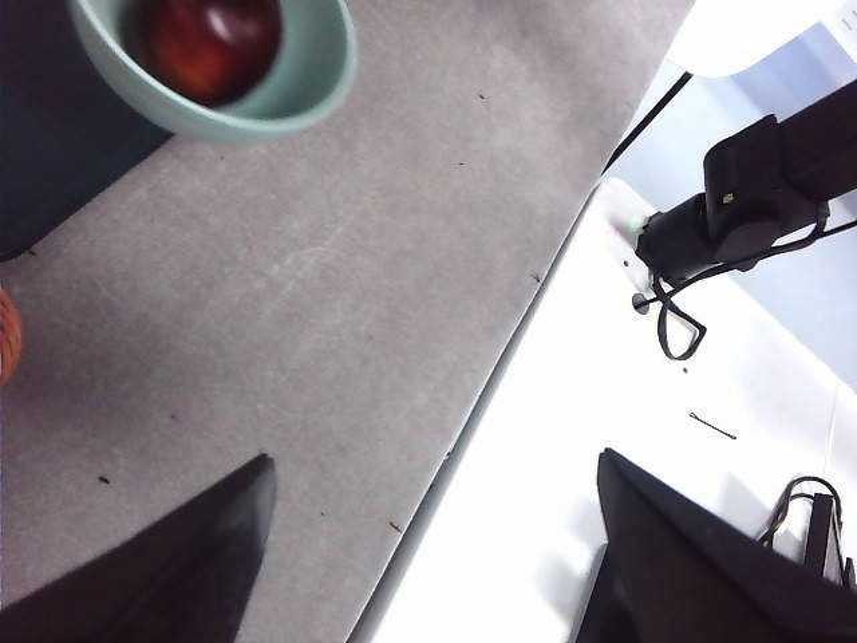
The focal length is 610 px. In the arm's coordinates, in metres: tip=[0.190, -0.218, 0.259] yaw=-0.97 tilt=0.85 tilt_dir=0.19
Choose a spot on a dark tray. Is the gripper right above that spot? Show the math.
Dark tray: at (70, 134)
Spot straight below the gripper: (252, 541)
Error right in the picture ~ -0.125 m
Error up in the picture ~ 0.208 m
Picture right, in the arm's axes = (cos(yaw), sin(yaw)) = (cos(-0.97), sin(-0.97)) = (0.565, -0.825)
Picture up, in the arm's axes = (-sin(yaw), cos(yaw)) = (0.825, 0.565)
Move = error right * picture right + error up * picture up = -0.125 * (0.565, -0.825) + 0.208 * (0.825, 0.565) = (0.101, 0.221) m
New position = tip + move = (0.190, -0.218) + (0.101, 0.221) = (0.291, 0.003) m
Distance to move = sqrt(0.101**2 + 0.221**2) = 0.243 m
Lined up (within 0.02 m)? 0.243 >= 0.02, so no
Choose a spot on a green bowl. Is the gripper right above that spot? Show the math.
Green bowl: at (301, 74)
Spot straight below the gripper: (252, 541)
Error right in the picture ~ -0.015 m, after correcting for the viewing angle (in raw pixels, the point is right of the landing spot)
Error up in the picture ~ 0.227 m
Picture right, in the arm's axes = (cos(yaw), sin(yaw)) = (cos(-0.97), sin(-0.97)) = (0.565, -0.825)
Picture up, in the arm's axes = (-sin(yaw), cos(yaw)) = (0.825, 0.565)
Move = error right * picture right + error up * picture up = -0.015 * (0.565, -0.825) + 0.227 * (0.825, 0.565) = (0.179, 0.141) m
New position = tip + move = (0.190, -0.218) + (0.179, 0.141) = (0.369, -0.077) m
Distance to move = sqrt(0.179**2 + 0.141**2) = 0.228 m
Lined up (within 0.02 m)? 0.228 >= 0.02, so no
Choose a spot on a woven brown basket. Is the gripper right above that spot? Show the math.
Woven brown basket: at (10, 318)
Spot straight below the gripper: (252, 541)
Error right in the picture ~ -0.117 m
Error up in the picture ~ 0.080 m
Picture right, in the arm's axes = (cos(yaw), sin(yaw)) = (cos(-0.97), sin(-0.97)) = (0.565, -0.825)
Picture up, in the arm's axes = (-sin(yaw), cos(yaw)) = (0.825, 0.565)
Move = error right * picture right + error up * picture up = -0.117 * (0.565, -0.825) + 0.080 * (0.825, 0.565) = (0.000, 0.142) m
New position = tip + move = (0.190, -0.218) + (0.000, 0.142) = (0.190, -0.076) m
Distance to move = sqrt(0.000**2 + 0.142**2) = 0.142 m
Lined up (within 0.02 m)? 0.142 >= 0.02, so no
